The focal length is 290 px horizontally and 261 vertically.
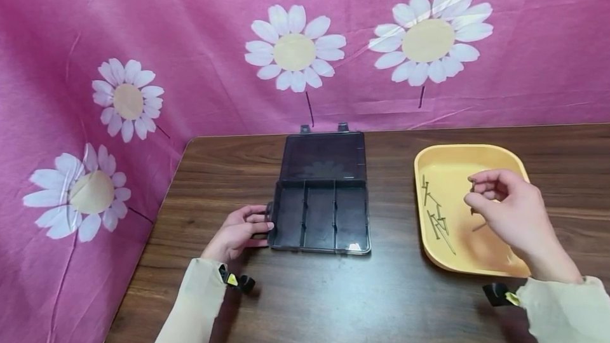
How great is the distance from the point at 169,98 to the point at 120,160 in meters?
0.205

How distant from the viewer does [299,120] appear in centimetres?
69.2

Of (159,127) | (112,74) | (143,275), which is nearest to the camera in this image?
(112,74)

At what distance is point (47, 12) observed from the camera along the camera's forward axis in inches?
14.77

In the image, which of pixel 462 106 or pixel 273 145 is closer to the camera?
pixel 462 106

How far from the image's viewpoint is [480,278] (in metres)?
0.501

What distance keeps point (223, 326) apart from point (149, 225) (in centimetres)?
28.5

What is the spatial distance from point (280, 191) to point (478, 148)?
37.3 cm

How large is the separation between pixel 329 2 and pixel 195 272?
50.9 cm

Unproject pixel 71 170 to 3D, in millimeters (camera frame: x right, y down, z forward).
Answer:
(-343, -1, 400)

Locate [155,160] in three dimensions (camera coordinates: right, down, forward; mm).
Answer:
(-351, -29, 655)

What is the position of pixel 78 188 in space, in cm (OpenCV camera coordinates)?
(-34.2, 2.9, 41.5)

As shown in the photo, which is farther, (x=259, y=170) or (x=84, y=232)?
(x=259, y=170)

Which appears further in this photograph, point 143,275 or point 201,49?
point 143,275

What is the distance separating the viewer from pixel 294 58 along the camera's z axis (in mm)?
542

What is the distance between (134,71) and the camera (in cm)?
55.6

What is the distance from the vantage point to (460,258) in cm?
51.1

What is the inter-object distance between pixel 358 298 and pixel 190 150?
1.807 ft

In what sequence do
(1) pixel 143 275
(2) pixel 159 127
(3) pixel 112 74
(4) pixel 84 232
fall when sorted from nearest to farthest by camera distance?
(4) pixel 84 232 < (3) pixel 112 74 < (1) pixel 143 275 < (2) pixel 159 127

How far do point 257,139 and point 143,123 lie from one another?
0.876 feet

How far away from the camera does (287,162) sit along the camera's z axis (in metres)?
0.672

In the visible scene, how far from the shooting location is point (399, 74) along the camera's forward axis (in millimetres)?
572

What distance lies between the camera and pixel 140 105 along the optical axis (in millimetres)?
587
